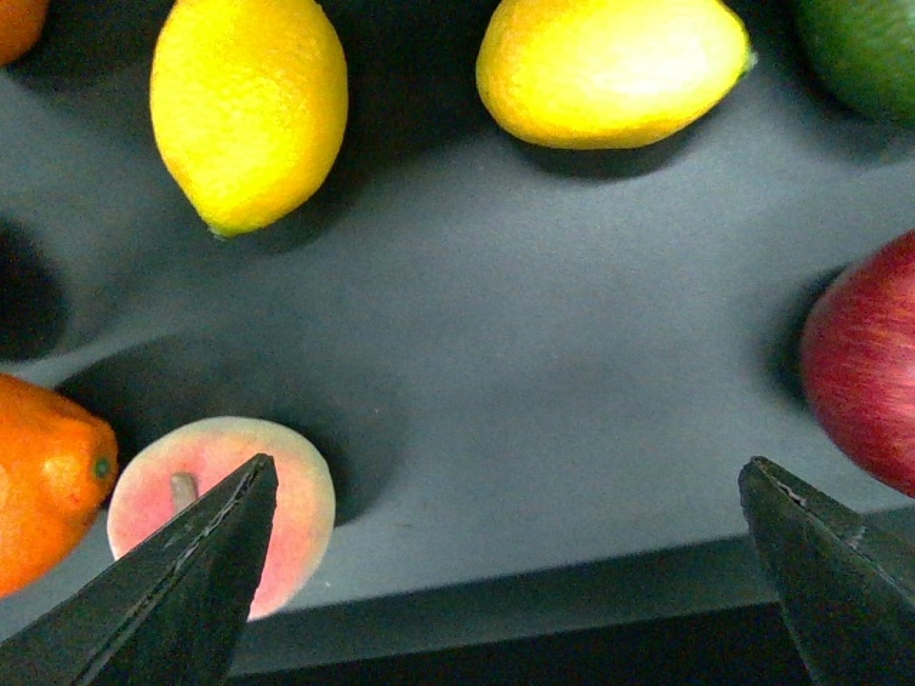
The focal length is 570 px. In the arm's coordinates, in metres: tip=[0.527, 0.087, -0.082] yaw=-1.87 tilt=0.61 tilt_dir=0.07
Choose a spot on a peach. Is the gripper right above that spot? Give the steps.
Peach: at (292, 512)
Going straight down, the gripper lands at: (553, 419)
Gap right in the picture: about -0.092 m
Gap up in the picture: about -0.035 m
Picture right, in the arm's axes = (cos(yaw), sin(yaw)) = (cos(-1.87), sin(-1.87)) = (-0.295, -0.956)
Picture up, in the arm's axes = (-sin(yaw), cos(yaw)) = (0.956, -0.295)
Move = gap right * picture right + gap up * picture up = -0.092 * (-0.295, -0.956) + (-0.035) * (0.956, -0.295) = (-0.006, 0.098) m
Target = tip + move = (0.527, 0.087) + (-0.006, 0.098) = (0.521, 0.185) m
Length of the move = sqrt((-0.006)^2 + 0.098^2) = 0.098 m
Lined up (within 0.02 m)? 0.098 >= 0.02, so no
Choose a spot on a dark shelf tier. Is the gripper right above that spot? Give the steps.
Dark shelf tier: at (543, 359)
Going straight down, the gripper lands at: (553, 419)
Gap right in the picture: about -0.004 m
Gap up in the picture: about 0.024 m
Picture right, in the arm's axes = (cos(yaw), sin(yaw)) = (cos(-1.87), sin(-1.87)) = (-0.295, -0.956)
Picture up, in the arm's axes = (-sin(yaw), cos(yaw)) = (0.956, -0.295)
Move = gap right * picture right + gap up * picture up = -0.004 * (-0.295, -0.956) + 0.024 * (0.956, -0.295) = (0.024, -0.003) m
Target = tip + move = (0.527, 0.087) + (0.024, -0.003) = (0.551, 0.084) m
Length of the move = sqrt(0.024^2 + (-0.003)^2) = 0.024 m
Lined up (within 0.02 m)? 0.024 >= 0.02, so no
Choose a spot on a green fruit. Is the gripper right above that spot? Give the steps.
Green fruit: at (858, 49)
Going straight down, the gripper lands at: (553, 419)
Gap right in the picture: about 0.086 m
Gap up in the picture: about 0.111 m
Picture right, in the arm's axes = (cos(yaw), sin(yaw)) = (cos(-1.87), sin(-1.87)) = (-0.295, -0.956)
Picture up, in the arm's axes = (-sin(yaw), cos(yaw)) = (0.956, -0.295)
Move = gap right * picture right + gap up * picture up = 0.086 * (-0.295, -0.956) + 0.111 * (0.956, -0.295) = (0.081, -0.115) m
Target = tip + move = (0.527, 0.087) + (0.081, -0.115) = (0.608, -0.028) m
Length of the move = sqrt(0.081^2 + (-0.115)^2) = 0.141 m
Lined up (within 0.02 m)? 0.141 >= 0.02, so no
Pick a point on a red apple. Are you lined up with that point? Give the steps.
Red apple: at (865, 365)
Going straight down, the gripper lands at: (553, 419)
Gap right in the picture: about 0.084 m
Gap up in the picture: about 0.022 m
Picture right, in the arm's axes = (cos(yaw), sin(yaw)) = (cos(-1.87), sin(-1.87)) = (-0.295, -0.956)
Picture up, in the arm's axes = (-sin(yaw), cos(yaw)) = (0.956, -0.295)
Move = gap right * picture right + gap up * picture up = 0.084 * (-0.295, -0.956) + 0.022 * (0.956, -0.295) = (-0.004, -0.087) m
Target = tip + move = (0.527, 0.087) + (-0.004, -0.087) = (0.523, 0.000) m
Length of the move = sqrt((-0.004)^2 + (-0.087)^2) = 0.087 m
Lined up (within 0.02 m)? 0.087 >= 0.02, so no
